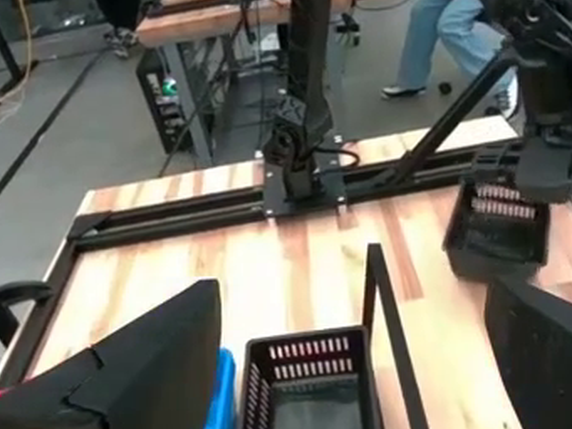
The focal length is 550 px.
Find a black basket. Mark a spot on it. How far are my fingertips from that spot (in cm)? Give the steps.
Where the fingertips would meet: pixel (352, 303), depth: about 11.0 cm
Black basket: pixel (500, 225), depth: about 70.1 cm
Ahead = object depth - fingertip depth = 70.1 - 11.0 = 59.1 cm
Right of the fingertips: about 24.6 cm
Down from the fingertips: about 0.3 cm
Straight-line distance = sqrt(ahead^2 + right^2 + down^2) = sqrt(59.1^2 + 24.6^2 + 0.3^2) = 64.0 cm
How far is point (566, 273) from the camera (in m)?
0.636
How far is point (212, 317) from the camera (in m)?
0.096
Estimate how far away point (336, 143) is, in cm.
92.1
